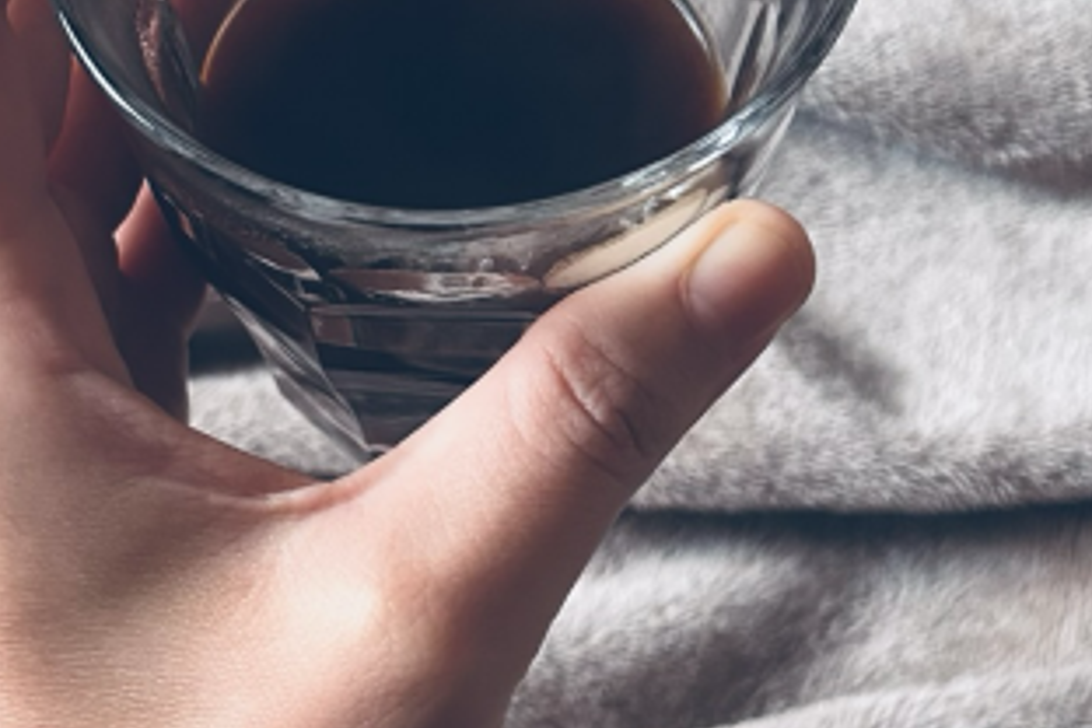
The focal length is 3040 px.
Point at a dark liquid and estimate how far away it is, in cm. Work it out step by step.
Position in the image: (460, 64)
Edges: (208, 71), (705, 57)
Size in the image = sqrt((705 - 208)^2 + (71 - 57)^2) = 497 px
Physical size ≈ 5.2 cm
Distance = focal length * physical size / size in the image = 3040 * 5.2 / 497 = 31.8 cm
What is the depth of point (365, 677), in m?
0.286
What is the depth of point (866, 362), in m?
0.367
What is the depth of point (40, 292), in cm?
30.8
